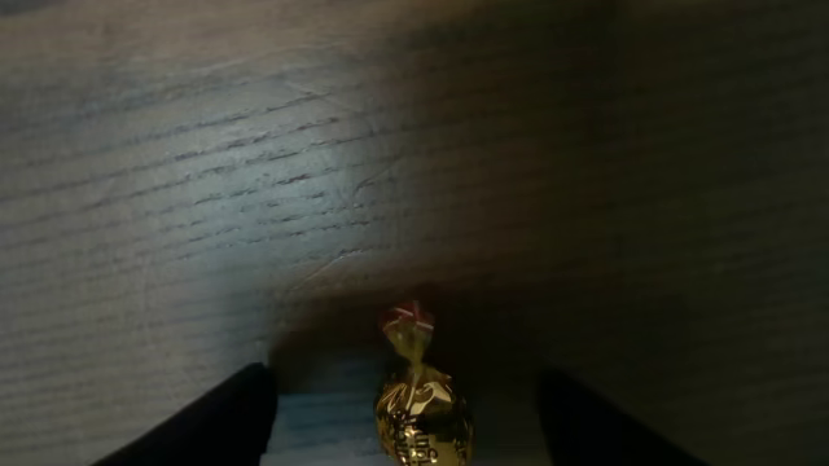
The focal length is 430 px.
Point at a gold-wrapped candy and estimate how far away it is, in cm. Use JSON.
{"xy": [421, 414], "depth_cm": 8.6}
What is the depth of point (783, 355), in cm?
10.2
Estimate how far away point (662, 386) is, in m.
0.103
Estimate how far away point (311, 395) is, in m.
0.101
